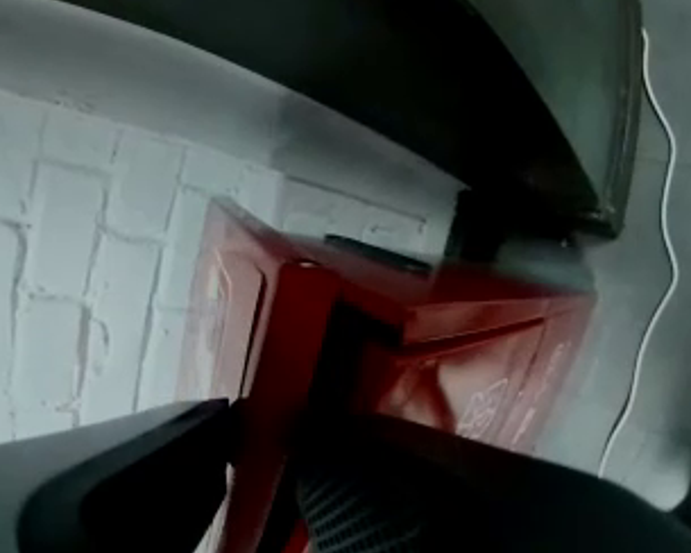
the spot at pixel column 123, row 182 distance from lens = 9.5 in
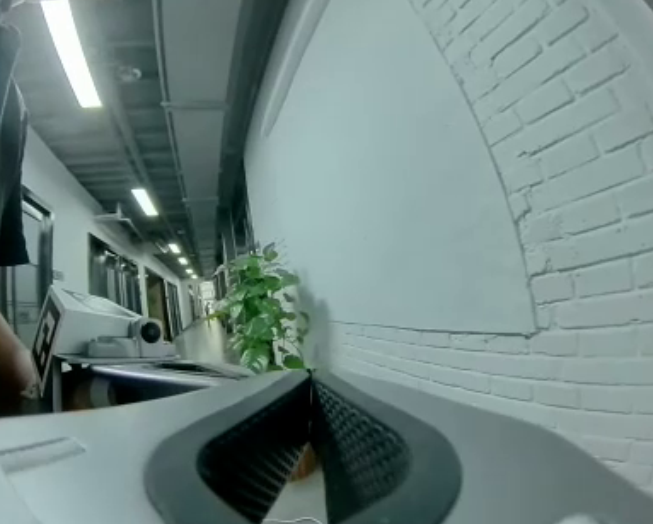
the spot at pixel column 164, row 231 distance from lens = 188.4 in
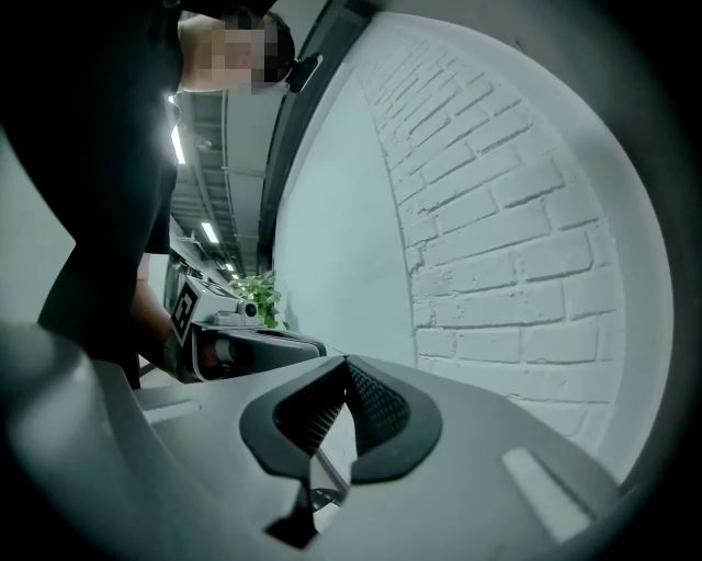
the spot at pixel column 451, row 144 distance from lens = 10.9 in
